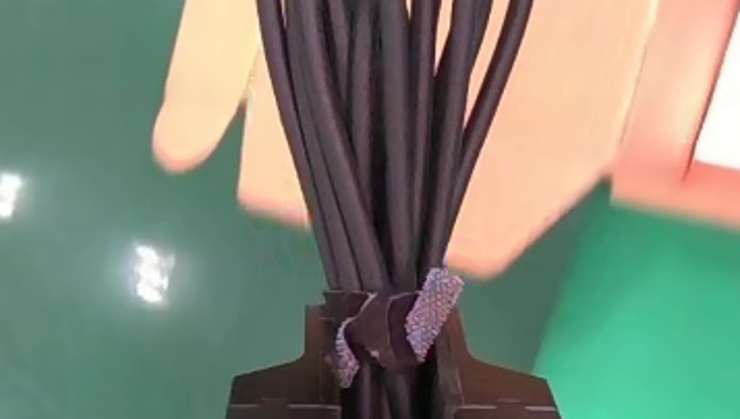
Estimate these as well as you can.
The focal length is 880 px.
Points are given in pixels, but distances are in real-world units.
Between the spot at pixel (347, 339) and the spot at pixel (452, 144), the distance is 0.038 m.
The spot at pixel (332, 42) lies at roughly 0.154 m from the camera.
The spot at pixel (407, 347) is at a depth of 0.145 m.
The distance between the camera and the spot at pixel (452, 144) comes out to 0.153 m.
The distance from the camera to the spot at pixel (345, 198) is 0.149 m.
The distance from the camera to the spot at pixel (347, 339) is 0.144 m.
